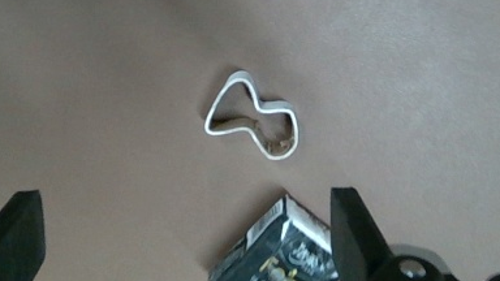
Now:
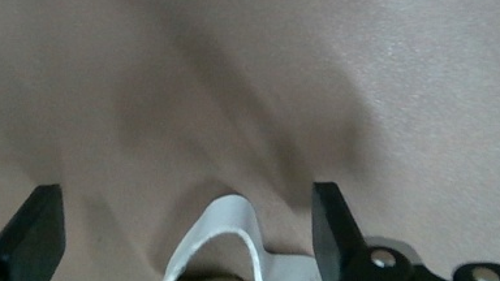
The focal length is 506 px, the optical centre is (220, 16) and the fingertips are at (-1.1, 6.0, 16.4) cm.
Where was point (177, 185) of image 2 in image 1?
[210, 69]
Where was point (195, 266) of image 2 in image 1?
[223, 112]
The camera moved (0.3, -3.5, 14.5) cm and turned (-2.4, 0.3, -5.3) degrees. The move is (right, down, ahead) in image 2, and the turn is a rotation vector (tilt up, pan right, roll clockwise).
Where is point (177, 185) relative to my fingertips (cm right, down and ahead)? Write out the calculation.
In image 1: (210, 69)
Lens distortion: small
Without the rotation = (210, 69) rotated by (2.4, -0.3, 5.3) degrees = (204, 46)
Shift in y = 46 − 185 = -139 px
Pixels from centre = 46 − 16 = 30 px
Depth = (focal length × move down − pixels from centre × move ahead) ÷ shift = (506 × (-3.5) − 30 × 14.5) ÷ (-139) = (-1771 − 435) ÷ (-139) = -2206 ÷ (-139) = 15.9 cm
Right of the camera = (x − centre x) × depth ÷ focal length = (177 − 220) × 15.9 ÷ 506 = -1.4 cm
Down from the camera = (y − centre y) × depth ÷ focal length = (185 − 16) × 15.9 ÷ 506 = 5.3 cm
From the fingertips = (right, down, depth) − fingertips = (-1.4, 5.3, 15.9) − (-1.1, 6.0, 16.4) = (-0.3, -0.7, -0.5) cm
If I closed now, would that point be between the fingertips? yes
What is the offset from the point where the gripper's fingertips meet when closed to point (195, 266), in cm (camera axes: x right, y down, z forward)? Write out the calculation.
In image 1: (223, 112)
Lens distortion: small
Without the rotation = (223, 112) rotated by (2.4, -0.3, 5.3) degrees = (212, 90)
Shift in y = 90 − 266 = -176 px
Pixels from centre = 90 − 16 = 74 px
Depth = (focal length × move down − pixels from centre × move ahead) ÷ shift = (506 × (-3.5) − 74 × 14.5) ÷ (-176) = (-1771 − 1073) ÷ (-176) = -2844 ÷ (-176) = 16.2 cm
Right of the camera = (x − centre x) × depth ÷ focal length = (195 − 220) × 16.2 ÷ 506 = -0.8 cm
Down from the camera = (y − centre y) × depth ÷ focal length = (266 − 16) × 16.2 ÷ 506 = 8.0 cm
From the fingertips = (right, down, depth) − fingertips = (-0.8, 8.0, 16.2) − (-1.1, 6.0, 16.4) = (0.3, 2.0, -0.2) cm
If I closed now, would that point be between the fingertips? no
